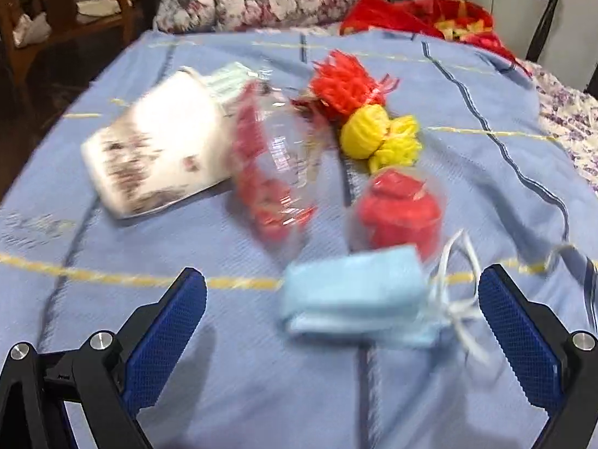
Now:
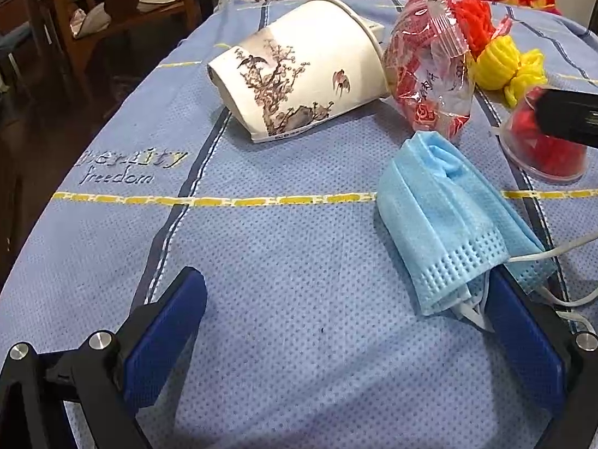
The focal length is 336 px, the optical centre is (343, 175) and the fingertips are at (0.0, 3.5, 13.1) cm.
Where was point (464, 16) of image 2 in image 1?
[330, 85]
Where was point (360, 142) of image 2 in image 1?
[206, 224]
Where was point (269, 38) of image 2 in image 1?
[132, 121]
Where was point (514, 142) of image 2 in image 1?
[359, 227]
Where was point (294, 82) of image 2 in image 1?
[151, 168]
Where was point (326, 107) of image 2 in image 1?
[180, 189]
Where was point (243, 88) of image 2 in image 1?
[105, 175]
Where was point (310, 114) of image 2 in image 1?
[166, 197]
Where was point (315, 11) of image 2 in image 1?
[176, 88]
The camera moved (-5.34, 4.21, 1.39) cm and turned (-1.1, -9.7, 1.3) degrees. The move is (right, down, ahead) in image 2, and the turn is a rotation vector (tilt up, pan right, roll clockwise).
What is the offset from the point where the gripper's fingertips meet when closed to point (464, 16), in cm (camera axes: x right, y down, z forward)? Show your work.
In image 1: (330, 85)
Lens distortion: too large to triangulate
Estimated depth ≈ 19.5 cm
Right of the camera ≈ 8.1 cm
Down from the camera ≈ -10.5 cm
Offset = (right, down, depth) − fingertips = (8.1, -10.5, 19.5) − (0.0, 3.5, 13.1) = (8.1, -14.0, 6.4) cm
Is that point where the fingertips would close? no
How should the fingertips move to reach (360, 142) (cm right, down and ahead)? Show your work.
In image 1: (206, 224)
Lens distortion: too large to triangulate
Estimated depth ≈ 17.5 cm
Right of the camera = (x − centre x) × depth ÷ focal length = (360 − 343) × 17.5 ÷ 336 = 0.9 cm
Down from the camera = (y − centre y) × depth ÷ focal length = (142 − 175) × 17.5 ÷ 336 = -1.7 cm
Offset = (right, down, depth) − fingertips = (0.9, -1.7, 17.5) − (0.0, 3.5, 13.1) = (0.9, -5.2, 4.4) cm
Is that point where the fingertips would close? no
